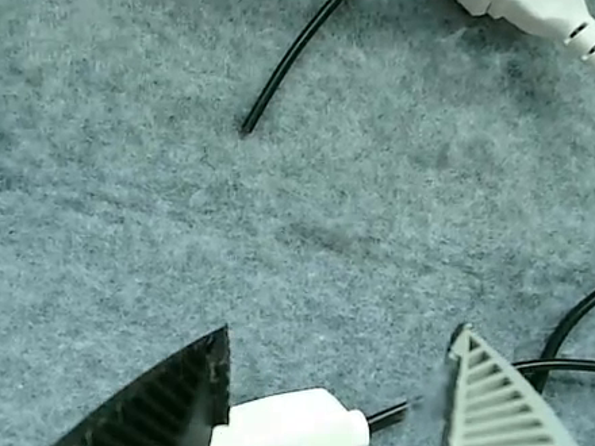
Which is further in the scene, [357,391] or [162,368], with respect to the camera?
[357,391]

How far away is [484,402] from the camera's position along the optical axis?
103 millimetres

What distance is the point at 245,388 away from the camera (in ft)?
0.588

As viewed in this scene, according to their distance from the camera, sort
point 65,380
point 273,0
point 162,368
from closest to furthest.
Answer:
point 162,368 → point 65,380 → point 273,0

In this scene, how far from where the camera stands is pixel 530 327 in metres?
0.196

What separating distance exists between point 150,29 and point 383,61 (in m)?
0.072

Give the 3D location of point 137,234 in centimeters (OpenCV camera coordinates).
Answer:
(-4.7, 0.3, 17.8)

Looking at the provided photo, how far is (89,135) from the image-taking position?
179 mm

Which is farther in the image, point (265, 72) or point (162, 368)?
point (265, 72)

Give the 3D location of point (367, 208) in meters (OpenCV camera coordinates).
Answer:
(0.021, -0.004, 0.190)

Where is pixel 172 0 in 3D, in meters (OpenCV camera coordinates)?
(-0.038, -0.067, 0.187)

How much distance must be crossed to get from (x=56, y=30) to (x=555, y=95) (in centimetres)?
15.6

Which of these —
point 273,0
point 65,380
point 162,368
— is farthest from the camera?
point 273,0

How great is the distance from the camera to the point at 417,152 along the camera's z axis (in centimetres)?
19.5

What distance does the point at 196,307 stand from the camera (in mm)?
179

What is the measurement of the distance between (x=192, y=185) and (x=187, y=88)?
1.15 inches

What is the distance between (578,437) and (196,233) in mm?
136

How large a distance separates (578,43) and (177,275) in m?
0.135

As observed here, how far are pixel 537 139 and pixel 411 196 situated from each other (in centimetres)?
4.6

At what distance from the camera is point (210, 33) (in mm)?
188

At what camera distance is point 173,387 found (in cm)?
10.8

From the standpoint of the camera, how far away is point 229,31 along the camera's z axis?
0.619 feet

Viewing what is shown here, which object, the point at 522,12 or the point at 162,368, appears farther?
the point at 522,12
